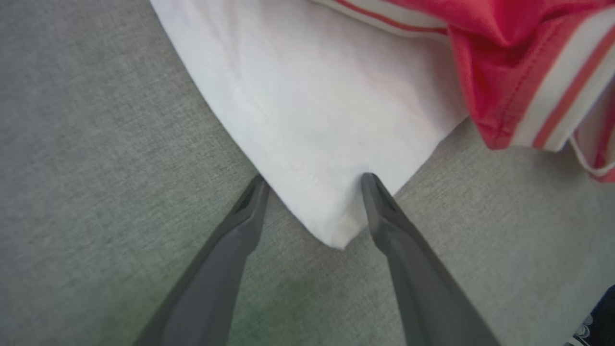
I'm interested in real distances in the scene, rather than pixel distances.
A straight line from pixel (243,146) to pixel (290,241) would be 4.4 cm long.
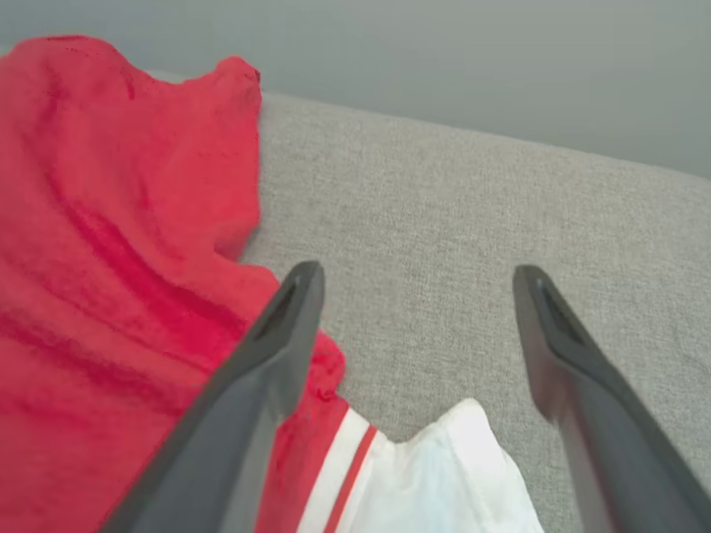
A straight line from pixel (679,399) to pixel (262,170) would be 24.5 cm long.
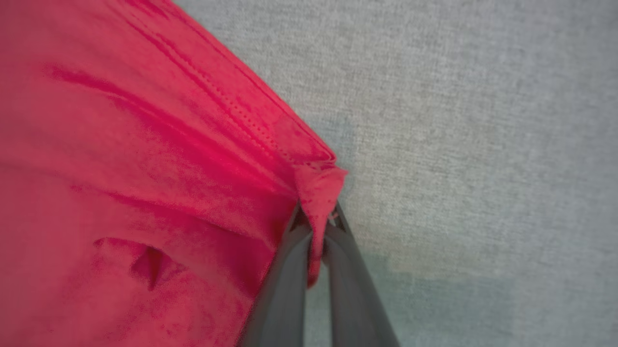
A straight line from pixel (212,71) to pixel (448,282) would be 13.2 cm long.
